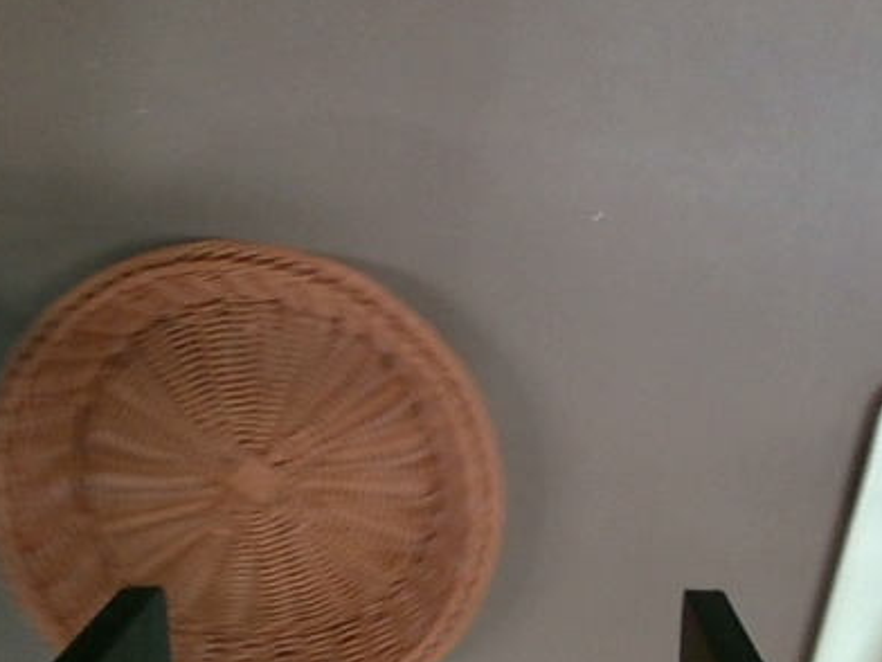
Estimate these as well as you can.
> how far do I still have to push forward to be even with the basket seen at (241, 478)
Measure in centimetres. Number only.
35.0
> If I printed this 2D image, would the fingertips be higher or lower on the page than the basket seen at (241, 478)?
lower
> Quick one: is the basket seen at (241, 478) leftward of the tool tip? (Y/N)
Y
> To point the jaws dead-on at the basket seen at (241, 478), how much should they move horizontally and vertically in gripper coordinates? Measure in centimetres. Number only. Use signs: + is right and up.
-13.9, -10.1
